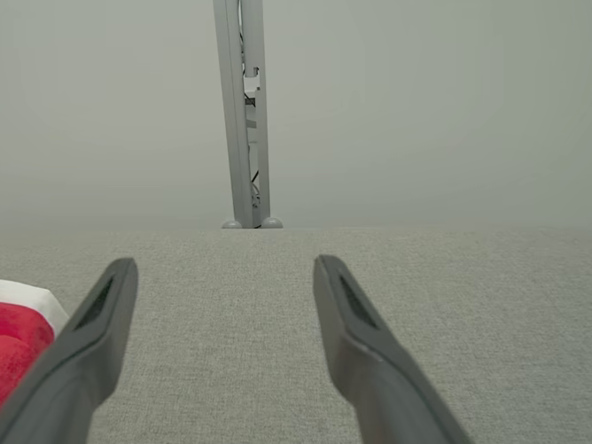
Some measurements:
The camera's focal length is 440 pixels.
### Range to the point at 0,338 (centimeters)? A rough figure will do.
25 cm

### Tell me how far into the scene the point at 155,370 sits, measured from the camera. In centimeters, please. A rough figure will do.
28 cm

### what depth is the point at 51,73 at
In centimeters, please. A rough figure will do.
67 cm

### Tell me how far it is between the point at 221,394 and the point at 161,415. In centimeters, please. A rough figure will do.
4 cm

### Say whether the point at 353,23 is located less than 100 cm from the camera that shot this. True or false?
True

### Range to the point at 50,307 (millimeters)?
281 mm

